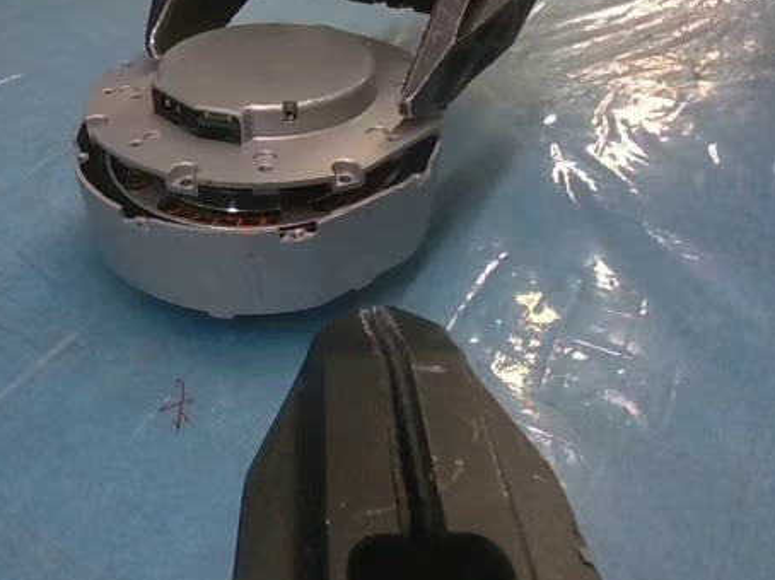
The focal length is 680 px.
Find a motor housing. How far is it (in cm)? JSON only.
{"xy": [262, 256], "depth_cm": 14.9}
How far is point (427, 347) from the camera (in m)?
0.083
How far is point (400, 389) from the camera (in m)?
0.074
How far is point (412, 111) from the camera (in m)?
0.162
